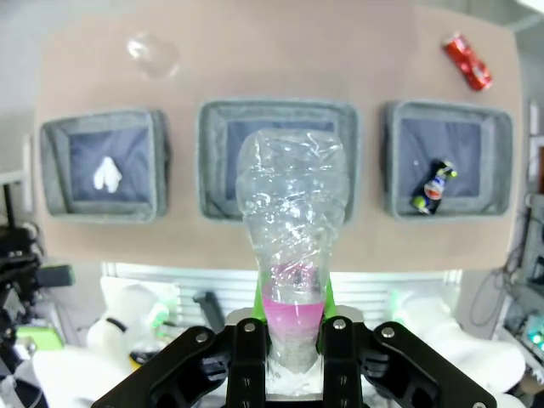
### What's the 3D distance the spot at pixel x=38, y=211 to the spot at pixel x=514, y=325? Measure in centimeters.
about 325.0 centimetres

### How far does the camera sit from the spot at pixel x=38, y=211? Measure in centimeters.
about 154.4 centimetres

### Which has more distance from the camera: the spot at pixel x=461, y=176 or the spot at pixel x=39, y=224?
the spot at pixel x=39, y=224

### Distance of the spot at pixel x=365, y=66 relative to the spot at pixel x=297, y=116? Measure in centimeters.
about 17.7 centimetres

### the spot at pixel x=297, y=116 vs the spot at pixel x=514, y=325, which is further away
the spot at pixel x=514, y=325

